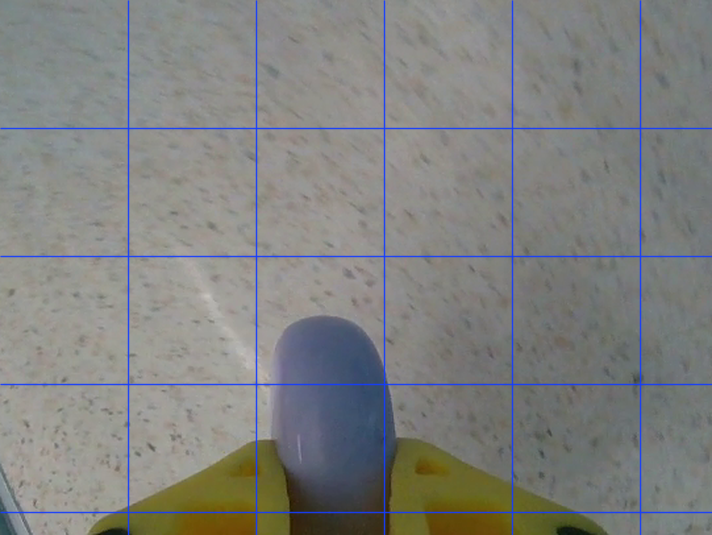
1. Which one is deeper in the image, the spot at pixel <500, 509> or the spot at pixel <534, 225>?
spot at pixel <534, 225>
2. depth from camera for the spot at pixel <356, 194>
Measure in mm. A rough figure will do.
214
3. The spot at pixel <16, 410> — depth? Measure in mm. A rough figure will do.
273
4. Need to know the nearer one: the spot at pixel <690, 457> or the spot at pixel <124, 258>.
spot at pixel <690, 457>
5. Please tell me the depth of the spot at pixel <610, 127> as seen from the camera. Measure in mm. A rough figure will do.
184
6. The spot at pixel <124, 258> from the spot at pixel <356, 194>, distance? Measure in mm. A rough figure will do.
125
